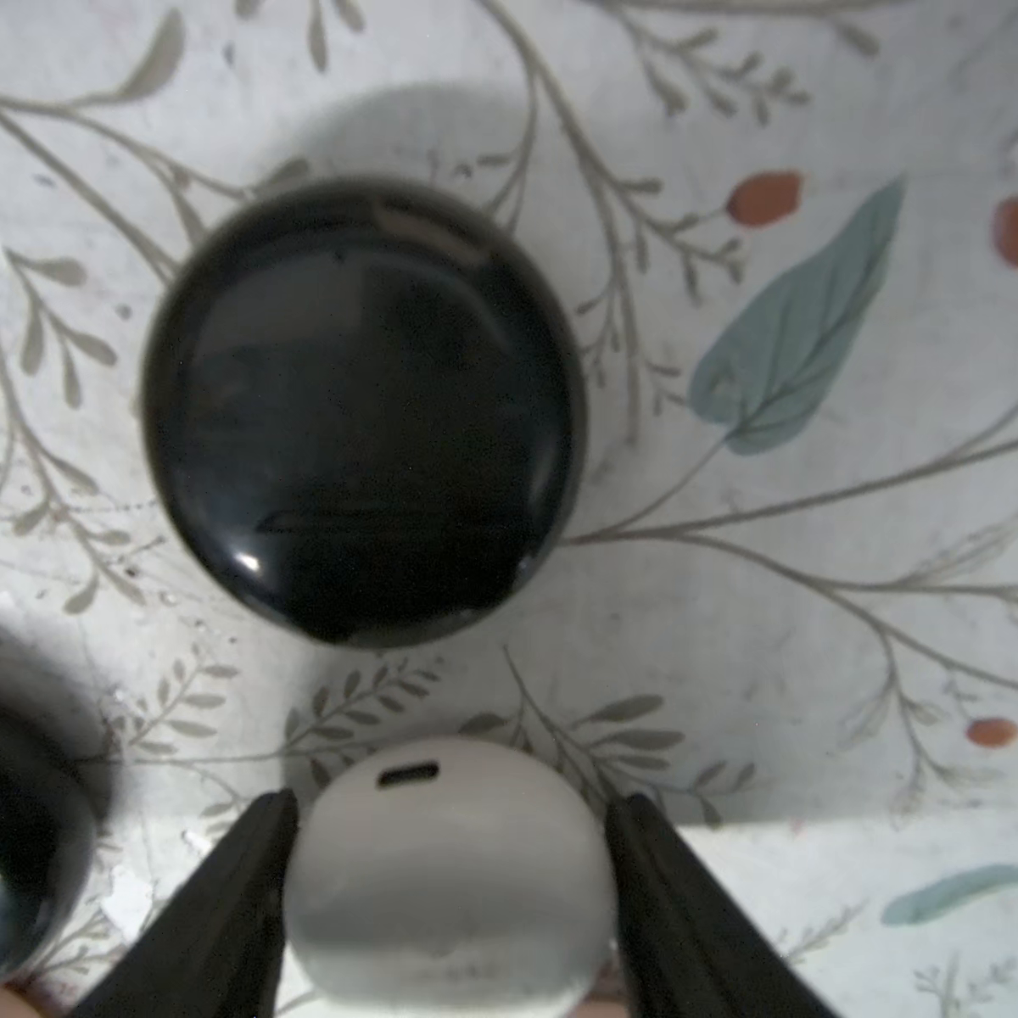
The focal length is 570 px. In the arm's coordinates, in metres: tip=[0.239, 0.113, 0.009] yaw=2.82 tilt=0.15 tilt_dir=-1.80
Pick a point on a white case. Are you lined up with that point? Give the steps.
White case: at (441, 892)
Spot straight below the gripper: (460, 824)
Error right in the picture: about -0.002 m
Error up in the picture: about 0.007 m (measured in the arm's xy plane; from this camera angle, the point appears below the landing spot)
Picture right, in the arm's axes = (cos(yaw), sin(yaw)) = (cos(2.82), sin(2.82)) = (-0.949, 0.316)
Picture up, in the arm's axes = (-sin(yaw), cos(yaw)) = (-0.316, -0.949)
Move = error right * picture right + error up * picture up = -0.002 * (-0.949, 0.316) + 0.007 * (-0.316, -0.949) = (0.000, -0.007) m
Target = tip + move = (0.239, 0.113) + (0.000, -0.007) = (0.239, 0.106) m
Length of the move = sqrt(0.000^2 + (-0.007)^2) = 0.007 m
Lined up (within 0.02 m)? 0.007 < 0.02, so yes
